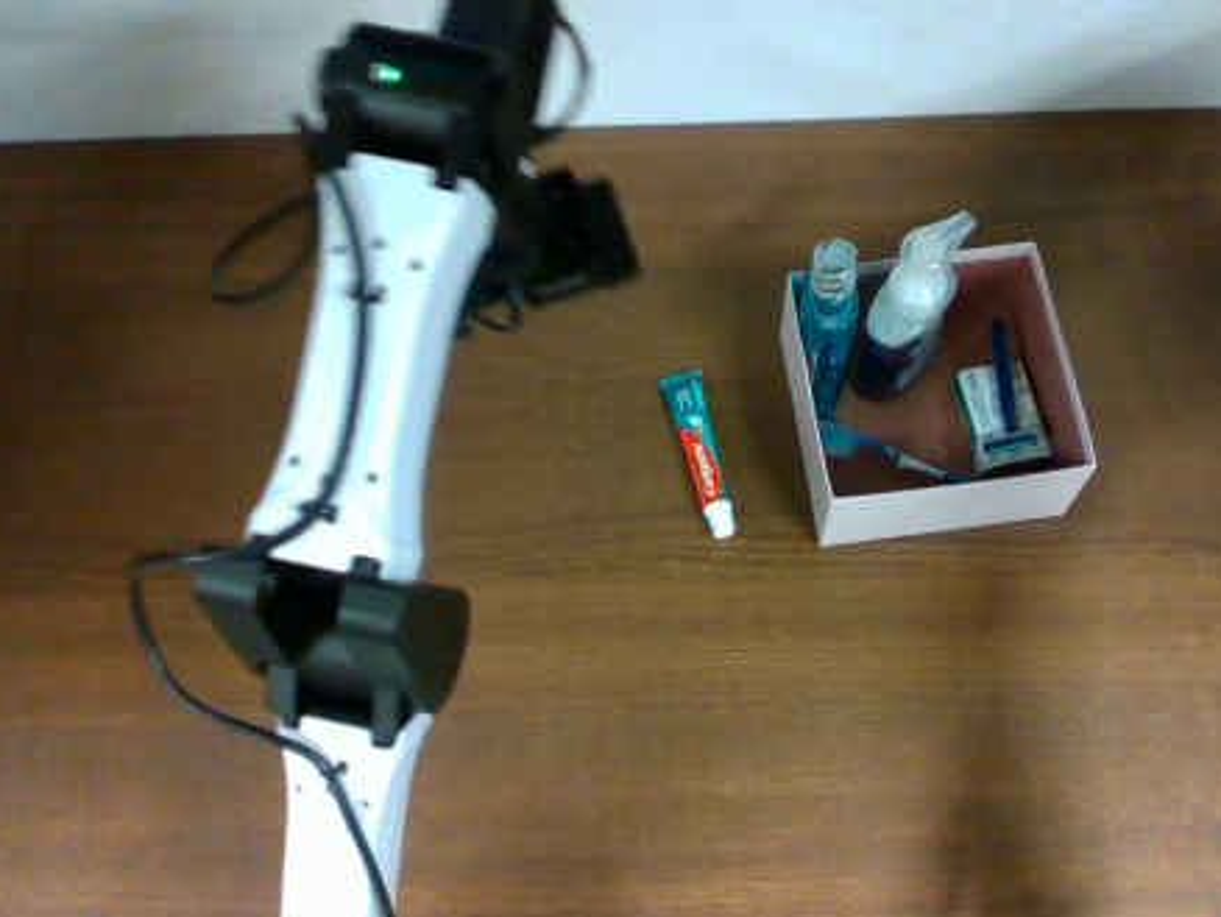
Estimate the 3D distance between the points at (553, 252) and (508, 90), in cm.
16.8
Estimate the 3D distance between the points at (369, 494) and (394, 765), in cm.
16.0
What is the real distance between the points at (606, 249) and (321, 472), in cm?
26.6
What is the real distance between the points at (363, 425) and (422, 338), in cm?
4.6
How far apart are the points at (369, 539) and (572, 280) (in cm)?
24.6
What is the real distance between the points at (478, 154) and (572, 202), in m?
0.176
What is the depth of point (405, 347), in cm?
54.0
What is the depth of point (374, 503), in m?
0.535
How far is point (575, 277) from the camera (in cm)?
72.2
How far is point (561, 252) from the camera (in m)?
0.719
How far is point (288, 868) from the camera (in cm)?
63.5
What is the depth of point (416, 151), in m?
0.541
